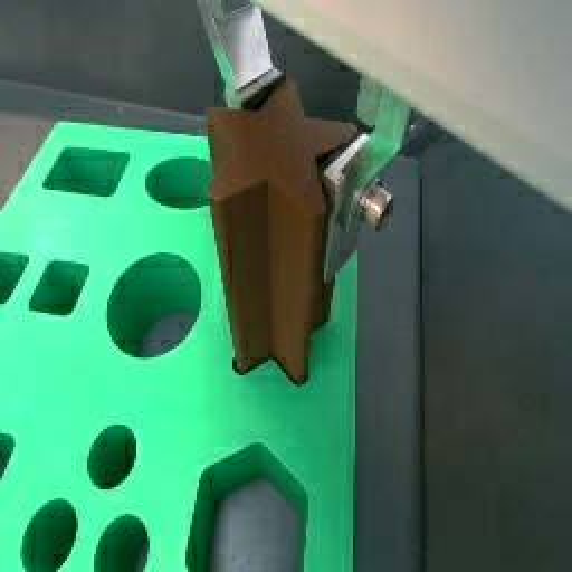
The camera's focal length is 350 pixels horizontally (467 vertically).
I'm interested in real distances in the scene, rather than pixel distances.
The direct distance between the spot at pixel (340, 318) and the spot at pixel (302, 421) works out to 47 mm.
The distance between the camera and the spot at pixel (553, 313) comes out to 180 mm.
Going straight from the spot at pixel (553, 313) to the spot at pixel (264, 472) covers 162 mm.
